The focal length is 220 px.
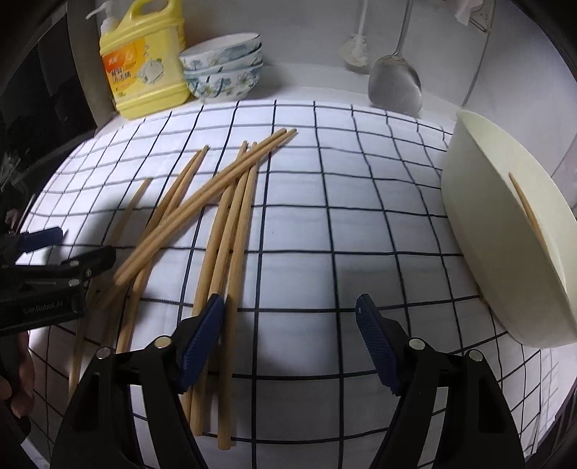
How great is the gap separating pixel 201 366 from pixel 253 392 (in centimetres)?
4.0

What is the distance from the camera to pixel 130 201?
6.46 inches

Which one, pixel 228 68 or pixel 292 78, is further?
pixel 292 78

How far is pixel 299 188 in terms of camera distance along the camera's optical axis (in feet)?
0.57

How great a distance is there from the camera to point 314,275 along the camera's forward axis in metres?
0.14

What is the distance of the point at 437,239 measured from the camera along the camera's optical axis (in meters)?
0.16

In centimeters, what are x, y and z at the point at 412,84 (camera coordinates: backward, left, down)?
(-23.3, -18.8, -24.7)

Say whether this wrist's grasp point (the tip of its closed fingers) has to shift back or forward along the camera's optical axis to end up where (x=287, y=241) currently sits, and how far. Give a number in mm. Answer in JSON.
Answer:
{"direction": "forward", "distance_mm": 20}

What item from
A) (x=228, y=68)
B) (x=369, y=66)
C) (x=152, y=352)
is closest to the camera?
(x=152, y=352)

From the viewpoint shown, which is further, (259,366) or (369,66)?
(369,66)

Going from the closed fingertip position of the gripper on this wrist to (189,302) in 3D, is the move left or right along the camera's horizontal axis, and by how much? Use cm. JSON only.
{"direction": "left", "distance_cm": 6.2}

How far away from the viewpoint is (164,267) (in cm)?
13.4

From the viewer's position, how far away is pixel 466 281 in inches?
5.45

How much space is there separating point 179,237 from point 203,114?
0.589 ft

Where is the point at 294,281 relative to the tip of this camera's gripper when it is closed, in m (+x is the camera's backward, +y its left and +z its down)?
(-0.006, -0.002, -0.015)

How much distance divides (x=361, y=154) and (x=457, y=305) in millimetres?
167

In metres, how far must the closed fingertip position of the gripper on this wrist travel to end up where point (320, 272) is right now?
0.03

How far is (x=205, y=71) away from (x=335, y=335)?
31.1 centimetres

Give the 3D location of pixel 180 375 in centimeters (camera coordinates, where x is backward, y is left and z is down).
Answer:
(-6.1, 3.8, 4.5)

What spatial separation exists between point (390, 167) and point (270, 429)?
0.782 ft

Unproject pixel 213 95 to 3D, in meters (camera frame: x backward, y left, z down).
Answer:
(-0.237, 0.102, -0.204)

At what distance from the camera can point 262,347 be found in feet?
0.37

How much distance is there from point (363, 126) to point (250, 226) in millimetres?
186

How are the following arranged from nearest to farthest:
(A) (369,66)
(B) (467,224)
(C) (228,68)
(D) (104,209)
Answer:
(B) (467,224)
(D) (104,209)
(C) (228,68)
(A) (369,66)

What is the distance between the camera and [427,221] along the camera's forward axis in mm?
166

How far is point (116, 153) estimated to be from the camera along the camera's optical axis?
8.00 inches

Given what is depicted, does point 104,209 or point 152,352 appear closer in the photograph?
point 152,352
